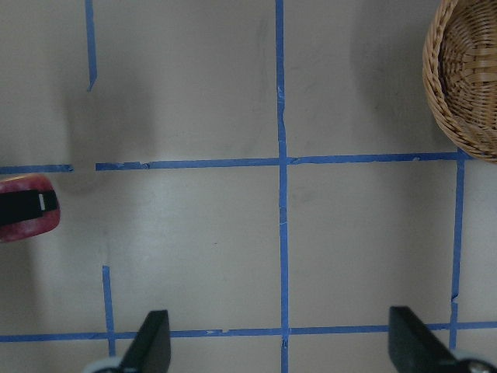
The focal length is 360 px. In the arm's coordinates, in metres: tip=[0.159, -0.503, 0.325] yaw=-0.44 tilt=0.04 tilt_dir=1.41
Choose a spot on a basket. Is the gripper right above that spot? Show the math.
Basket: pixel (460, 52)
Going straight down, the gripper lands at: (263, 216)
Gap right in the picture ≈ 0.249 m
Gap up in the picture ≈ 0.206 m
Picture right, in the arm's axes = (cos(yaw), sin(yaw)) = (cos(-0.44), sin(-0.44)) = (0.905, -0.426)
Picture up, in the arm's axes = (-sin(yaw), cos(yaw)) = (0.426, 0.905)
Move = gap right × picture right + gap up × picture up = 0.249 × (0.905, -0.426) + 0.206 × (0.426, 0.905) = (0.313, 0.080) m
Target = tip + move = (0.159, -0.503) + (0.313, 0.080) = (0.472, -0.423) m
Distance to move = √(0.313² + 0.080²) = 0.323 m
Lined up (within 0.02 m)? 0.323 ≥ 0.02, so no
